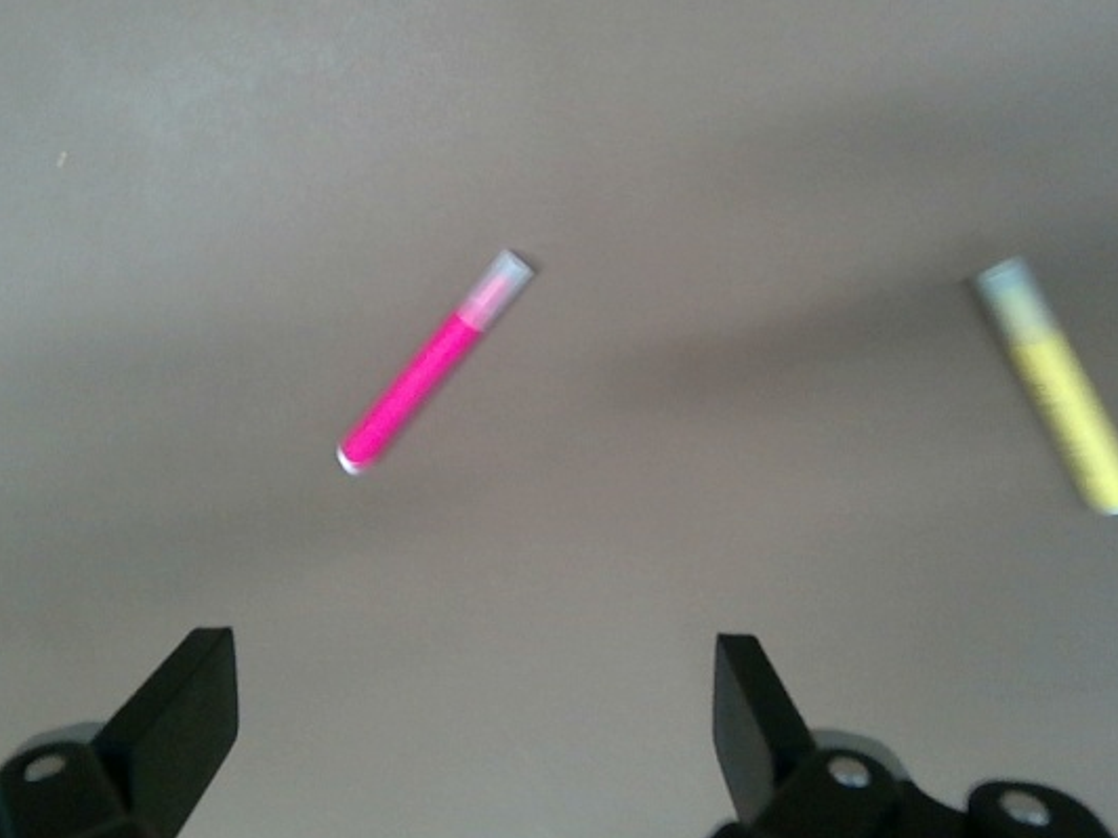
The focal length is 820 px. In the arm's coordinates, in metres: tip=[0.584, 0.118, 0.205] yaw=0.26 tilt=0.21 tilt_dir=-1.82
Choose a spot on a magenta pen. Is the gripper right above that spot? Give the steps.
Magenta pen: at (431, 370)
Where the gripper would land: (558, 342)
Error right in the image ≈ -0.058 m
Error up in the image ≈ -0.012 m
Image right, in the arm's axes = (cos(yaw), sin(yaw)) = (cos(0.26), sin(0.26)) = (0.966, 0.257)
Image up, in the arm's axes = (-sin(yaw), cos(yaw)) = (-0.257, 0.966)
Move = error right × image right + error up × image up = -0.058 × (0.966, 0.257) + (-0.012) × (-0.257, 0.966) = (-0.053, -0.026) m
Goal = tip + move = (0.584, 0.118) + (-0.053, -0.026) = (0.531, 0.092) m
Length of the move = √((-0.053)² + (-0.026)²) = 0.059 m
Lined up (within 0.02 m)? 0.059 ≥ 0.02, so no
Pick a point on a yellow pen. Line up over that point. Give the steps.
Yellow pen: at (1060, 389)
Where the gripper would land: (558, 342)
Error right in the image ≈ 0.223 m
Error up in the image ≈ -0.018 m
Image right, in the arm's axes = (cos(yaw), sin(yaw)) = (cos(0.26), sin(0.26)) = (0.966, 0.257)
Image up, in the arm's axes = (-sin(yaw), cos(yaw)) = (-0.257, 0.966)
Move = error right × image right + error up × image up = 0.223 × (0.966, 0.257) + (-0.018) × (-0.257, 0.966) = (0.220, 0.040) m
Goal = tip + move = (0.584, 0.118) + (0.220, 0.040) = (0.804, 0.158) m
Length of the move = √(0.220² + 0.040²) = 0.224 m
Lined up before moving (within 0.02 m)? 0.224 ≥ 0.02, so no
